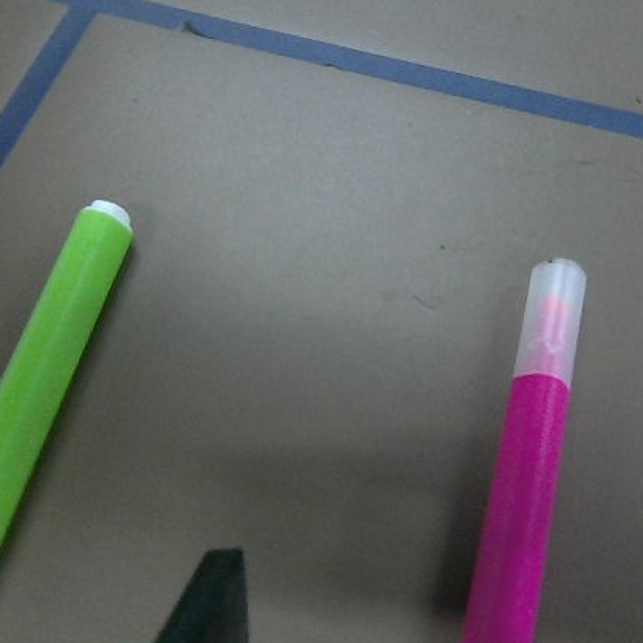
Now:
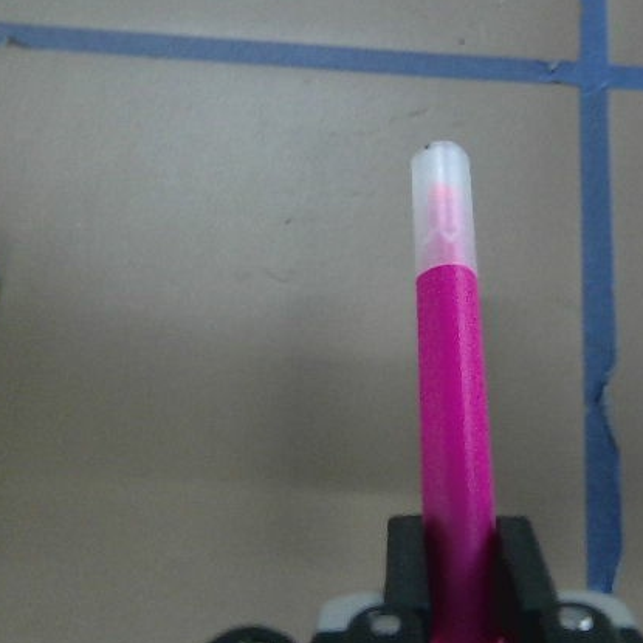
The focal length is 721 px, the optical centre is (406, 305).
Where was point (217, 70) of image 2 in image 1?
[387, 88]
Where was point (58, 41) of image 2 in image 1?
[233, 34]
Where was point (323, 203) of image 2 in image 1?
[480, 235]
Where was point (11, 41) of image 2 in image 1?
[187, 27]
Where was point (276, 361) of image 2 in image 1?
[413, 390]
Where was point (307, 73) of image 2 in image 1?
[478, 105]
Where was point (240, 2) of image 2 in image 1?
[418, 27]
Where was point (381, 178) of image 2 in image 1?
[544, 221]
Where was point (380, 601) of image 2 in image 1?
on the gripper
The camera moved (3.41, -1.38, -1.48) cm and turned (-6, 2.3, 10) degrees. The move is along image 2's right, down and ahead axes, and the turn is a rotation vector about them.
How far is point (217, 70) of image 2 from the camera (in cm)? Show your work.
Same point in image 1: (387, 88)
Lens distortion: small
With the camera's turn undone = (387, 88) rotated by (6, -2.3, -10) degrees = (311, 12)
Disparity in x = 311 − 217 = 94 px
Pixels from centre = 311 − 406 = -95 px
Depth = (focal length × move right − pixels from centre × move ahead) / disparity = (721 × 3.41 − (-95) × (-1.48)) / 94 = (2458.61 − 140.6) / 94 = 2318.01 / 94 = 24.7 cm
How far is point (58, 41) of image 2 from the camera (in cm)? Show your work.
Same point in image 1: (233, 34)
Lens distortion: small
With the camera's turn undone = (233, 34) rotated by (6, -2.3, -10) degrees = (140, -20)
Disparity in x = 140 − 58 = 82 px
Pixels from centre = 140 − 406 = -266 px
Depth = (focal length × move right − pixels from centre × move ahead) / disparity = (721 × 3.41 − (-266) × (-1.48)) / 82 = (2458.61 − 393.68) / 82 = 2064.93 / 82 = 25.2 cm
